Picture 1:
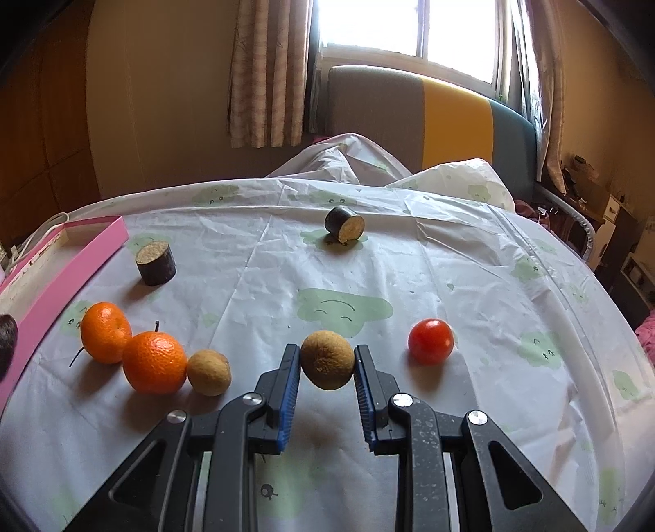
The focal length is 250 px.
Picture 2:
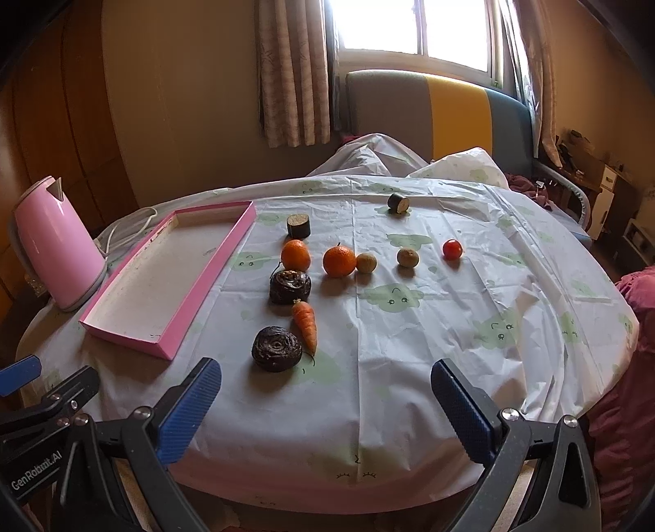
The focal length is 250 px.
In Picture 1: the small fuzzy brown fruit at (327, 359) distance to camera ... 4.2 in
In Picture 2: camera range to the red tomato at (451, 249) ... 12.3 in
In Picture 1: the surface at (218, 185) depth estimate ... 12.7 in
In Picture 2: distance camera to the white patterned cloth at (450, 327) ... 9.2 in
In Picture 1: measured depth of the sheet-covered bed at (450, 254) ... 9.7 in
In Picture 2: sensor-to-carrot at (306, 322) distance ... 9.3 in
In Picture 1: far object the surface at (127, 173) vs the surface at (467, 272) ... the surface at (127, 173)
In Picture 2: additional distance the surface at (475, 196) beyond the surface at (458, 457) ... 13.0 in
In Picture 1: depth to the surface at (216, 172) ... 42.6 in
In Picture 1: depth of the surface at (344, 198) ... 12.2 in
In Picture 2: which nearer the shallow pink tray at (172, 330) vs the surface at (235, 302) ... the shallow pink tray at (172, 330)
